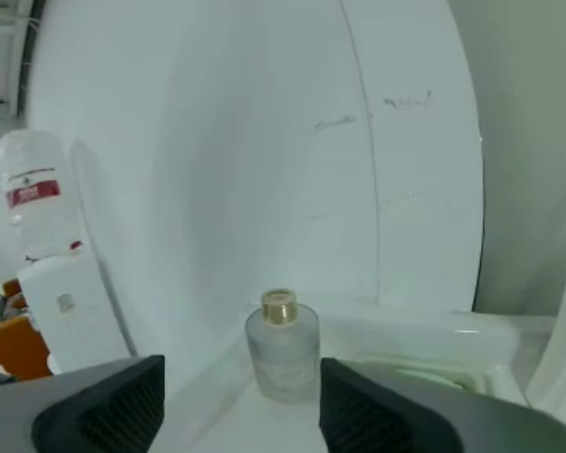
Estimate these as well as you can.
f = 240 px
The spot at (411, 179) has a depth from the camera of 21.0 cm.
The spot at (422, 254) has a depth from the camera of 21.7 cm.
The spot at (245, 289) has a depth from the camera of 35.2 cm.
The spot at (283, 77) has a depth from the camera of 24.8 cm.
